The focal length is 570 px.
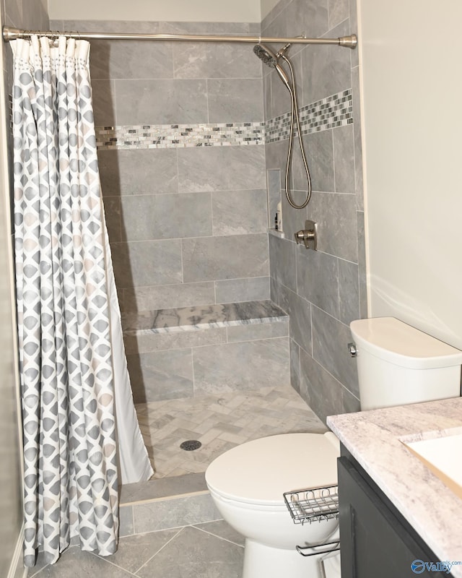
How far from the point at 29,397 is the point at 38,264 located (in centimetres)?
49

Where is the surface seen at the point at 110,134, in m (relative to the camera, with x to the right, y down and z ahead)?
(-0.82, -1.05, 3.87)

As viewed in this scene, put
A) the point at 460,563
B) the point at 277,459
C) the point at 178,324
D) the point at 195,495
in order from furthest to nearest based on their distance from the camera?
the point at 178,324
the point at 195,495
the point at 277,459
the point at 460,563

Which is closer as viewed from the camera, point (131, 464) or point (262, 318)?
point (131, 464)

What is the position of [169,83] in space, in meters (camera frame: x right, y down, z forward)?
(-0.42, -1.39, 3.88)

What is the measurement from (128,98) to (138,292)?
1.32 m

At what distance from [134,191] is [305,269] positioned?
1387 millimetres

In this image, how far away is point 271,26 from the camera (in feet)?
12.0

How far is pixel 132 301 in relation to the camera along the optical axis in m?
4.03

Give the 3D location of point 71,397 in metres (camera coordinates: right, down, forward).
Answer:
(-0.62, 0.42, 2.21)

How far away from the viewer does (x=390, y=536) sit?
3.37 feet

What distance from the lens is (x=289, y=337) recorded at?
3.72 metres

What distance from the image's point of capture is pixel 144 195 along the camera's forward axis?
3961mm

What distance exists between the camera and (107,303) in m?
2.27

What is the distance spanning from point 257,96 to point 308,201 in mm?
1248

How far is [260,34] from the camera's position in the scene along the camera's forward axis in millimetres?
3918

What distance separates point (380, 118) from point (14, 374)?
1.70m

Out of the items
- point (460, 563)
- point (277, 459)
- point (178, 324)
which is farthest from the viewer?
point (178, 324)

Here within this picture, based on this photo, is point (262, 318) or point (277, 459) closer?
point (277, 459)

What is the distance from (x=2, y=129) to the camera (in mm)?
2072

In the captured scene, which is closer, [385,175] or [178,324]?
[385,175]

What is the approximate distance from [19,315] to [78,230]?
15.1 inches

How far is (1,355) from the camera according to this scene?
1993mm
